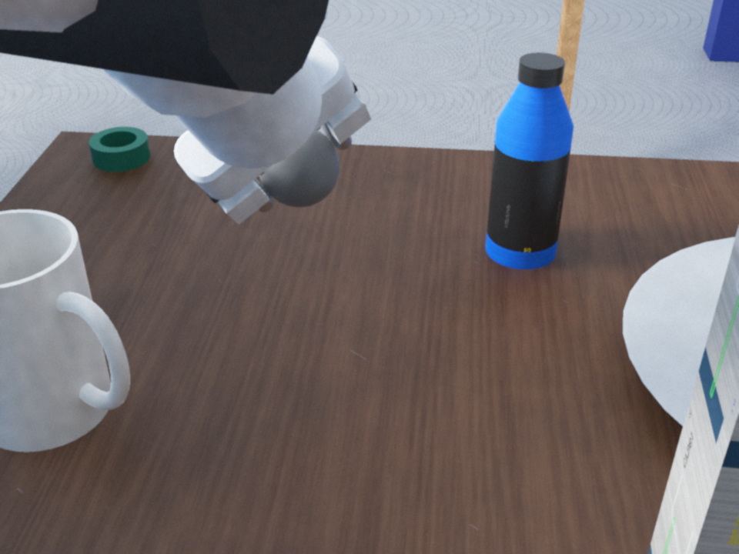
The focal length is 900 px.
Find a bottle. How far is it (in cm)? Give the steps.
Pixel: (530, 166)
Edge pixels: (517, 268), (544, 52)
Apparent size = sqrt((544 - 517)^2 + (268 - 52)^2) = 218 px
Physical size: about 15.5 cm
Depth = focal length * physical size / apparent size = 900 * 15.5 / 218 = 64.0 cm
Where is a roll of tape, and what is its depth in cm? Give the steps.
Pixel: (119, 148)
Edge pixels: (91, 154), (147, 143)
Apparent size = sqrt((147 - 91)^2 + (154 - 143)^2) = 57 px
Physical size: about 4.9 cm
Depth = focal length * physical size / apparent size = 900 * 4.9 / 57 = 77.4 cm
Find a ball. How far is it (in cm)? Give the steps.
Pixel: (304, 173)
Edge pixels: (275, 199), (335, 152)
Apparent size = sqrt((335 - 275)^2 + (199 - 152)^2) = 76 px
Physical size: about 4.0 cm
Depth = focal length * physical size / apparent size = 900 * 4.0 / 76 = 47.4 cm
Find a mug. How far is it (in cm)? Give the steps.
Pixel: (51, 337)
Edge pixels: (65, 218), (65, 444)
Apparent size = 444 - 218 = 226 px
Physical size: about 12.9 cm
Depth = focal length * physical size / apparent size = 900 * 12.9 / 226 = 51.4 cm
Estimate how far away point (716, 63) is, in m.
2.893
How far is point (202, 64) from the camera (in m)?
0.232
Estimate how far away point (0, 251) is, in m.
0.519
